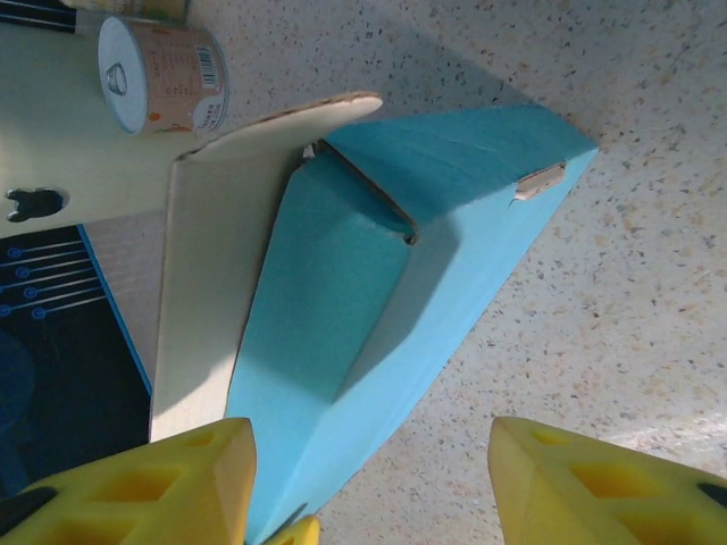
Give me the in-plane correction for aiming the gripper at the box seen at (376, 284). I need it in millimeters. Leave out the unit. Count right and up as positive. +1, +35
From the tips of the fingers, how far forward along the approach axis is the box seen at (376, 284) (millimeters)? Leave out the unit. 5
